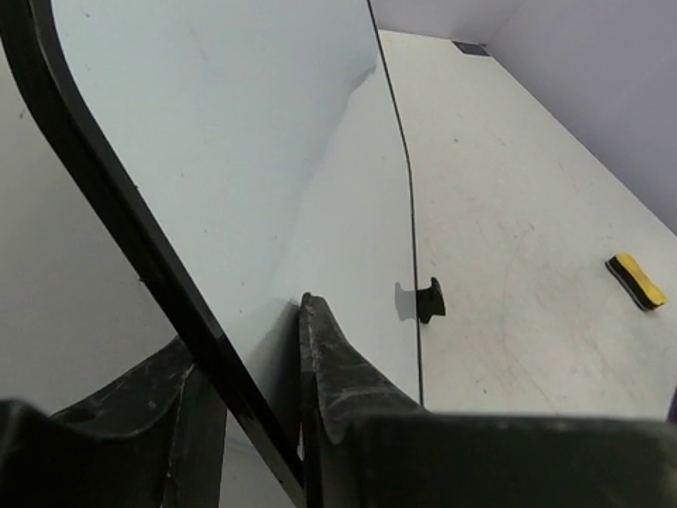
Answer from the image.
Prompt: From the camera, how far is the surface at [559, 24]?
Response: The depth is 100.3 centimetres.

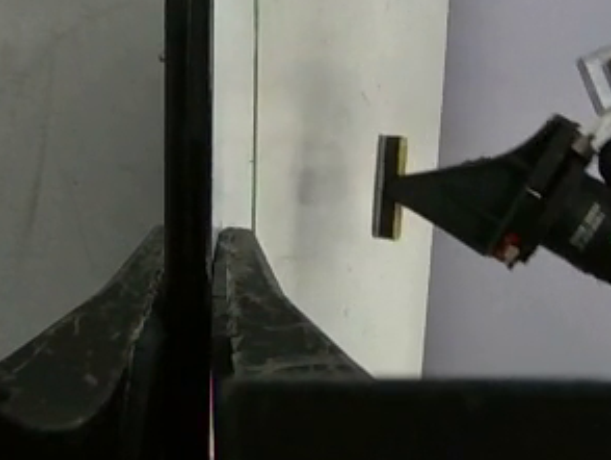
Prompt: From the camera, how far is the surface at [404, 48]?
Response: The depth is 77.4 centimetres.

